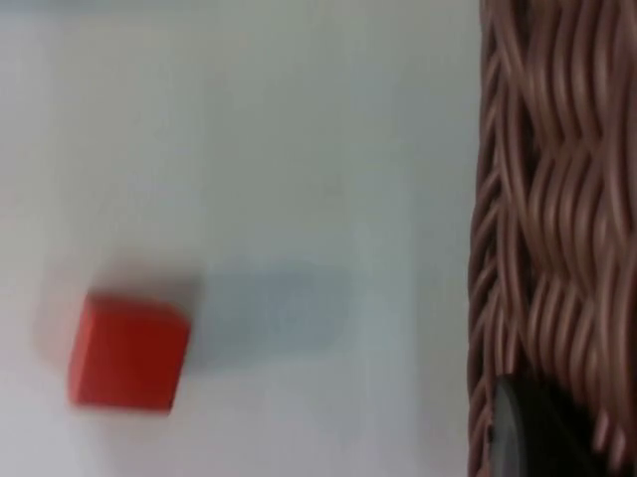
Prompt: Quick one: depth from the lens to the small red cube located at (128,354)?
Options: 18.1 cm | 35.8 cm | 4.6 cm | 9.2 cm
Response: 18.1 cm

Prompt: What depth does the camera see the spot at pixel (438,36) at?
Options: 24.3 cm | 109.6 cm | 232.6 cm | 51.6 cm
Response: 24.3 cm

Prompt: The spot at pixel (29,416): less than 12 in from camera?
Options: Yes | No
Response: Yes

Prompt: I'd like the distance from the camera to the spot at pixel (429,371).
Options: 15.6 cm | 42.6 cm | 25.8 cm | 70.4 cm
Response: 25.8 cm

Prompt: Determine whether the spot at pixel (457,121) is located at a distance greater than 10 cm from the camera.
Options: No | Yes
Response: Yes

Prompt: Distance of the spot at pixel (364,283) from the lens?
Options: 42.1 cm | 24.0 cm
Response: 24.0 cm

